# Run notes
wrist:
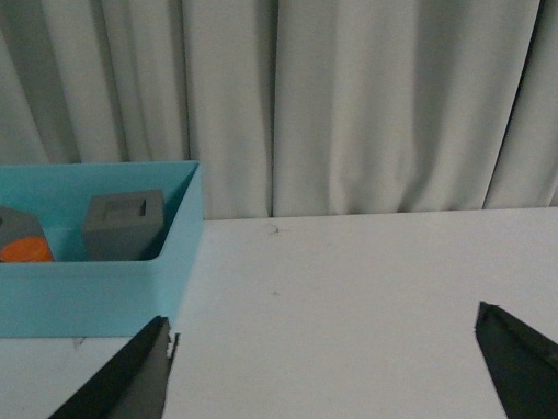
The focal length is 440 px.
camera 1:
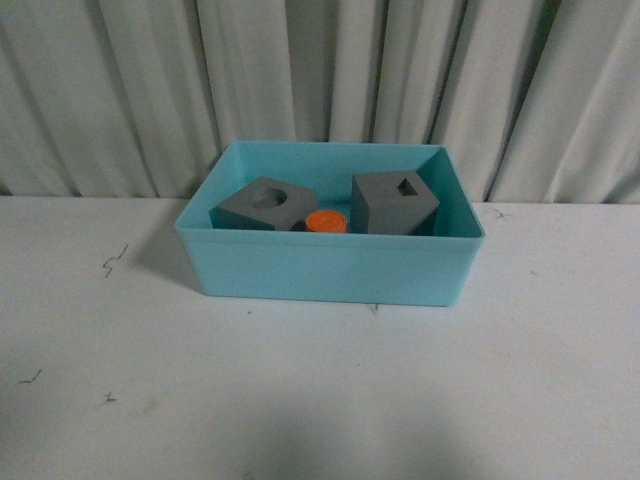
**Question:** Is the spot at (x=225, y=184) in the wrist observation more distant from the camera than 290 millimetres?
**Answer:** yes

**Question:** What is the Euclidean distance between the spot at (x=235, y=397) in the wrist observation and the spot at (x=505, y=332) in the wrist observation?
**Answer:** Around 340 millimetres.

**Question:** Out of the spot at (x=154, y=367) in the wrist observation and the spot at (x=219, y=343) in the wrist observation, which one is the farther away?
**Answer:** That's the spot at (x=219, y=343) in the wrist observation.

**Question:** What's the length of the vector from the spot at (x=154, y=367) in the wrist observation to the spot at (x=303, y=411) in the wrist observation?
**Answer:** I get 324 millimetres.

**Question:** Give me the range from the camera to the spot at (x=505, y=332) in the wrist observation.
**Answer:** 89 millimetres from the camera.

